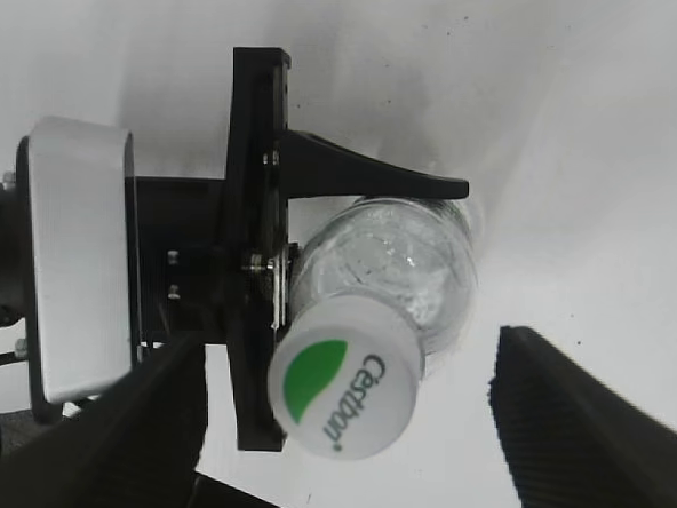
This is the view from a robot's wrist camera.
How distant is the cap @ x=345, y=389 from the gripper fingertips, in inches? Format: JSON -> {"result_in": 0.4}
